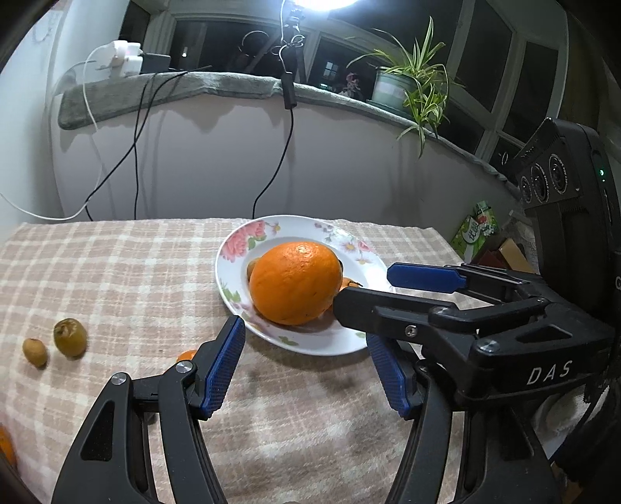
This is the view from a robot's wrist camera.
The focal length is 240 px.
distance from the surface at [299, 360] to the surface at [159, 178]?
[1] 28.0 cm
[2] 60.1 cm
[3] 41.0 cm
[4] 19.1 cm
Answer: [3] 41.0 cm
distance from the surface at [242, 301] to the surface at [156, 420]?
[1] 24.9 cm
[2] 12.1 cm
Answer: [2] 12.1 cm
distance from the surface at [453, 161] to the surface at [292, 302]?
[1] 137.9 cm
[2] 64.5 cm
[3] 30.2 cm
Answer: [2] 64.5 cm
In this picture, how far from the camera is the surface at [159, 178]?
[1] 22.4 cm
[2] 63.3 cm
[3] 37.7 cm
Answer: [3] 37.7 cm
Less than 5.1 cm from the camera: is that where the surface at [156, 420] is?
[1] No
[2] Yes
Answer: [1] No
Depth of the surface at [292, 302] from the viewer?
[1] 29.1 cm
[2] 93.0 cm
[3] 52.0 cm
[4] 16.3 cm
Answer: [4] 16.3 cm
